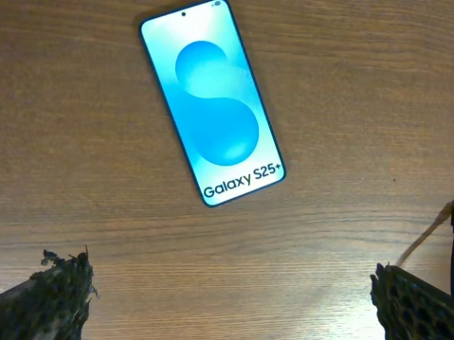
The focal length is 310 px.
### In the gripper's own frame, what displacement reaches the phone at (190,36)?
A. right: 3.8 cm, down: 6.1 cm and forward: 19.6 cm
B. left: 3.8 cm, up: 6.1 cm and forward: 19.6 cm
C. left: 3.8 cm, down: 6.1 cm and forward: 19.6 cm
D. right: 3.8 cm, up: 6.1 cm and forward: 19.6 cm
B

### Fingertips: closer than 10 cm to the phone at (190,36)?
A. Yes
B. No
B

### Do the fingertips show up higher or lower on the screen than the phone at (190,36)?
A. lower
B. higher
A

